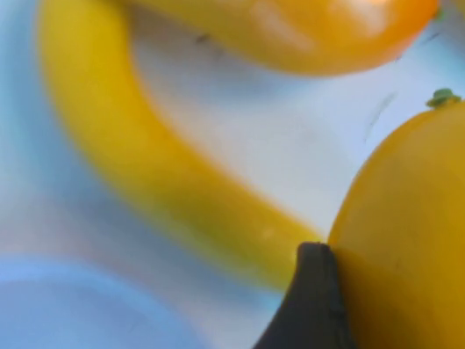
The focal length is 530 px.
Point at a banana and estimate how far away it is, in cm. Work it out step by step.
Location: (186, 195)
Endpoints: (39, 3), (280, 288)
Span in the image = √((280 − 39)² + (288 − 3)²) = 373 px
Physical span ≈ 14.5 cm
Distance from the camera = focal length × physical span ÷ span in the image = 530 × 14.5 ÷ 373 = 20.6 cm
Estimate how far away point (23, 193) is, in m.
0.230
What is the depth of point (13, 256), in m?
0.230
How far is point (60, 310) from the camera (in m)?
0.234
